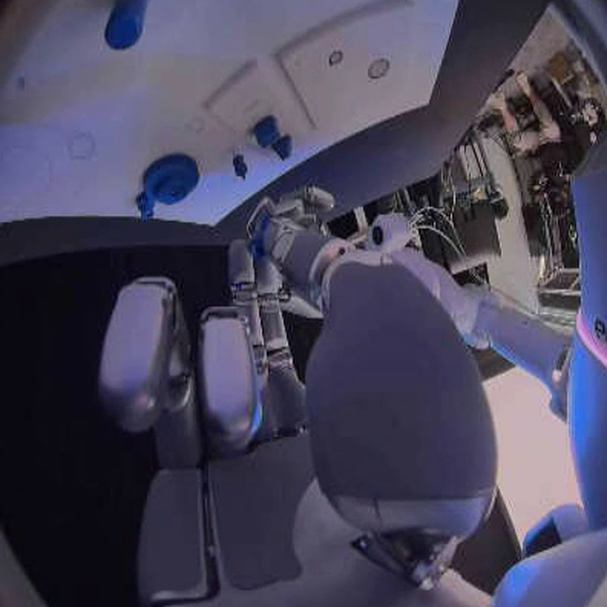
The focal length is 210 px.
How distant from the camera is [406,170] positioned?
0.451m

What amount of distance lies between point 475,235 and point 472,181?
1.006 ft

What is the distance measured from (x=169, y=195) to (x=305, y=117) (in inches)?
6.42

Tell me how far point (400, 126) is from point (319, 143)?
137 mm

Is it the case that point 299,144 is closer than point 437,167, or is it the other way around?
point 299,144

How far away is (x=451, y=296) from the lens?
359mm

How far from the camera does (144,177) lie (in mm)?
163

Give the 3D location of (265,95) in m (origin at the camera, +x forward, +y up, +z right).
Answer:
(0.148, 0.147, -0.035)

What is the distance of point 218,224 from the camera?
0.373 metres

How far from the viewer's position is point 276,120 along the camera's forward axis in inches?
7.15

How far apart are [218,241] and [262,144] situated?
0.308m

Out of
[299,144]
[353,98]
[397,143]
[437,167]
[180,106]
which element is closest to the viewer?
[180,106]

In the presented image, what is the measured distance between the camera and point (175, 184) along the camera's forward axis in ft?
0.603

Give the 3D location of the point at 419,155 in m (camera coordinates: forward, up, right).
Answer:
(0.379, 0.270, 0.256)

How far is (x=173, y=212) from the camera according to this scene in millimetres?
258

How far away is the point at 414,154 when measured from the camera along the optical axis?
36.6 centimetres

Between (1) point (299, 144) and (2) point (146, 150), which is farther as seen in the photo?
(1) point (299, 144)

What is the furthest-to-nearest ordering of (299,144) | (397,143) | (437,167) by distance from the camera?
1. (437,167)
2. (397,143)
3. (299,144)

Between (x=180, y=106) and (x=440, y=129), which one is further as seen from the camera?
(x=440, y=129)

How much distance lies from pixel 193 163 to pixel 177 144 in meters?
0.030

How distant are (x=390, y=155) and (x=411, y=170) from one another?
161mm

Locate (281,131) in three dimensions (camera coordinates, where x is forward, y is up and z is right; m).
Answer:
(0.201, 0.153, -0.026)

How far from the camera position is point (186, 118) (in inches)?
5.34
